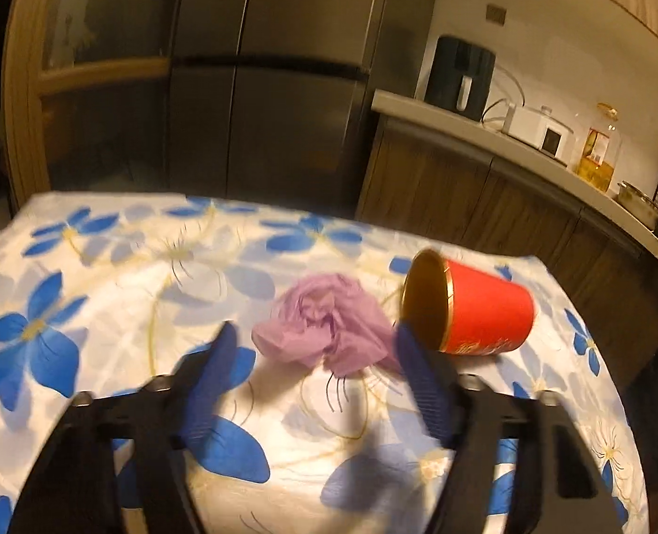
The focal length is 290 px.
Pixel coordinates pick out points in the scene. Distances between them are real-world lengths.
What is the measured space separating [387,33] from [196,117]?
0.629 metres

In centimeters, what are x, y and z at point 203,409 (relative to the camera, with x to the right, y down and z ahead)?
(-3.8, 4.4, 7.5)

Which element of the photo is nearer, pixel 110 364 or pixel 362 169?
pixel 110 364

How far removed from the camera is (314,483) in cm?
10.5

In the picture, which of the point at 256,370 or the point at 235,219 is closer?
the point at 256,370

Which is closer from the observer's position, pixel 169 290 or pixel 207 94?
pixel 169 290

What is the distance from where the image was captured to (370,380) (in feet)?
0.514

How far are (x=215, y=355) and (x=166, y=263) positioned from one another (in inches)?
5.43

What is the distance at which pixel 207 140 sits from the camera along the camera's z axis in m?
0.789

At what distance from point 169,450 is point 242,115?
819 millimetres

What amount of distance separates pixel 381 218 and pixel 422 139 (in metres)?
0.259

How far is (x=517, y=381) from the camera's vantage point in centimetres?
17.1

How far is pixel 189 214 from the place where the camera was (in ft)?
0.865

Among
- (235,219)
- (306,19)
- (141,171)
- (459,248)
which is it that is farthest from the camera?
(141,171)

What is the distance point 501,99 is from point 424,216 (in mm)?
702

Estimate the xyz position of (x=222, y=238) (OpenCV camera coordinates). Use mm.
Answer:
(-90, -24, 234)

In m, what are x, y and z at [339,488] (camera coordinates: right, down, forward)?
(0.006, 0.101, 0.104)

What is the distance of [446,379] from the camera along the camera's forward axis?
81 mm

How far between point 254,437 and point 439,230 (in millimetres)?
747

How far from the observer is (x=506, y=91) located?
2.799ft

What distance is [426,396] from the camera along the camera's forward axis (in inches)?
3.38

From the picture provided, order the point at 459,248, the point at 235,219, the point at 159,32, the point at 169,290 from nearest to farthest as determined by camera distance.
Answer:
the point at 169,290 < the point at 235,219 < the point at 459,248 < the point at 159,32

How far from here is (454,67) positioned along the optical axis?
737mm
